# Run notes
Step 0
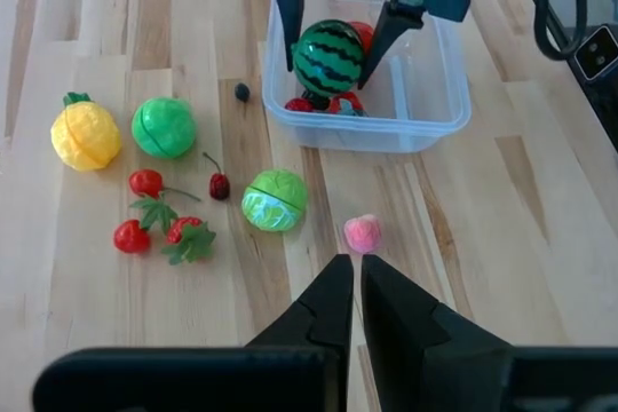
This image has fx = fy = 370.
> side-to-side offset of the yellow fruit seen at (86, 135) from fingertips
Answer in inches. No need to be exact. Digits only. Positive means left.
8
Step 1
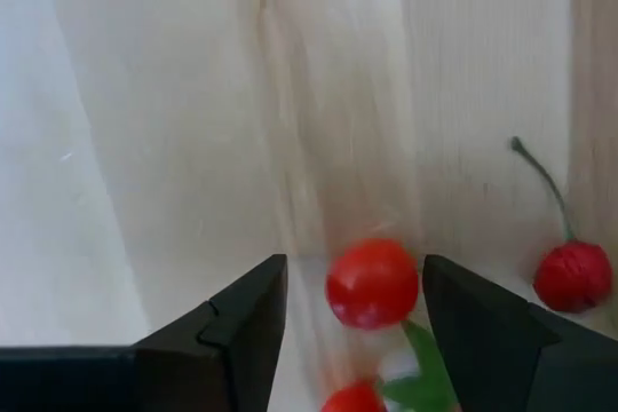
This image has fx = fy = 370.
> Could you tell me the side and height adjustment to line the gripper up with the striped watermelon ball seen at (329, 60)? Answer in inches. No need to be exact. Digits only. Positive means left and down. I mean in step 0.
[0, -3]
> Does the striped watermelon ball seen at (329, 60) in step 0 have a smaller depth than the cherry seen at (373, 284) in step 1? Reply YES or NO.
NO
